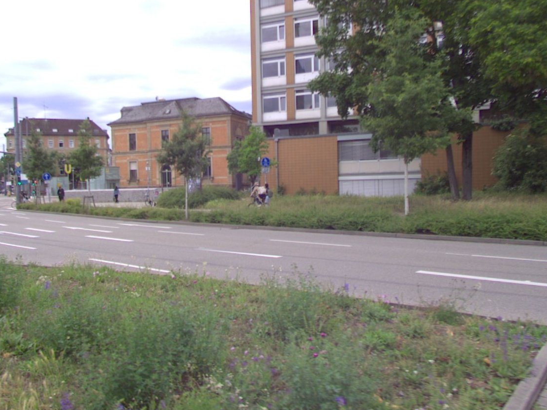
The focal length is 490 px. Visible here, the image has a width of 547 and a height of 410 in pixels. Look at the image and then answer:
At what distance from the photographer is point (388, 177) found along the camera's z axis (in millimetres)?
35578

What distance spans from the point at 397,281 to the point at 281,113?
44.0 meters

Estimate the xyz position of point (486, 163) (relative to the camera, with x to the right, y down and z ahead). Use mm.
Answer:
(13747, -2616, 33125)

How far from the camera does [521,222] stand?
14.0m

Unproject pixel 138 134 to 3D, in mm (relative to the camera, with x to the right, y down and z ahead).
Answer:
(-19833, -10013, 70626)

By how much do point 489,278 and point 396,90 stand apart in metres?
8.61

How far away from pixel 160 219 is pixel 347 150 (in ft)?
55.6

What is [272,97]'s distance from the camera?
5148cm

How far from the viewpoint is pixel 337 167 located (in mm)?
36909

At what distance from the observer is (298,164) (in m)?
38.0

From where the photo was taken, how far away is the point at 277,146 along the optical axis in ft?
126

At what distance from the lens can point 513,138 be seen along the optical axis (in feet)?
104

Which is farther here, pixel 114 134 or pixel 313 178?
pixel 114 134

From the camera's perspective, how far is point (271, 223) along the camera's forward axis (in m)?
19.3

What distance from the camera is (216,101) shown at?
69.1 meters

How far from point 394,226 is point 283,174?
22574mm

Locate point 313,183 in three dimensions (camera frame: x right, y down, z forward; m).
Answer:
(2.96, -1.63, 37.62)

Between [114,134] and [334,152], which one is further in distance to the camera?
[114,134]

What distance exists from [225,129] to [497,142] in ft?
130

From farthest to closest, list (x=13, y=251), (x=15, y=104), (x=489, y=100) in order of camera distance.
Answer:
(x=15, y=104), (x=489, y=100), (x=13, y=251)

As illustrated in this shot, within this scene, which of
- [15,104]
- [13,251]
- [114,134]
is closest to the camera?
[13,251]

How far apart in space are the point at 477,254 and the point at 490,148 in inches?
915

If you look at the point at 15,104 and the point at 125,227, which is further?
the point at 15,104
